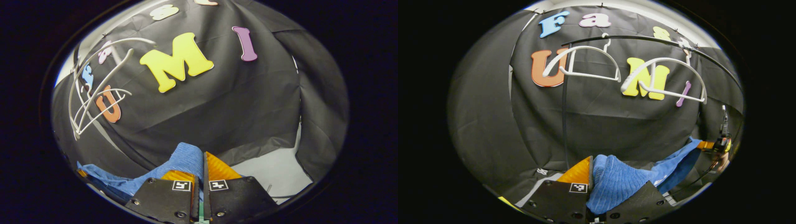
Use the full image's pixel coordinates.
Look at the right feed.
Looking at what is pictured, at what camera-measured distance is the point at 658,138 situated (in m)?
0.772

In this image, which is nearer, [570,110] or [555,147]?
[570,110]

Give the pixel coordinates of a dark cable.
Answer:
(696, 180)

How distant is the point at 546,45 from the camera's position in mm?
441

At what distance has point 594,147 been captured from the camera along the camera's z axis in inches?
29.90

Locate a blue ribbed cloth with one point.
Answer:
[616, 183]

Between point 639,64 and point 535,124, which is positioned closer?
point 639,64

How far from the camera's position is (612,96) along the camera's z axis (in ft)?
1.950

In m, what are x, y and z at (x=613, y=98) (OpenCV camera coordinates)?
(0.100, -0.101, 0.600)

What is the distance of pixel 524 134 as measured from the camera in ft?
2.038

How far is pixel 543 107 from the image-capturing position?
1.938 ft

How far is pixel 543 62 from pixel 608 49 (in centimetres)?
41.7

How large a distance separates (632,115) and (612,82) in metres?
0.285

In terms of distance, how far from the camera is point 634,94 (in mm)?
598

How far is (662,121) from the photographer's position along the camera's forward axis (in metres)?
0.717

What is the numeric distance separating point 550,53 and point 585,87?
0.346m

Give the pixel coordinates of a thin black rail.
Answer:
(646, 37)

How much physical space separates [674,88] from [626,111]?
1.581 feet

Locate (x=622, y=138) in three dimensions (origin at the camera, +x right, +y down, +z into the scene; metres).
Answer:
(0.199, 0.222, 0.735)

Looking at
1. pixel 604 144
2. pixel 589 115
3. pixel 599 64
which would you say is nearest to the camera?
pixel 599 64
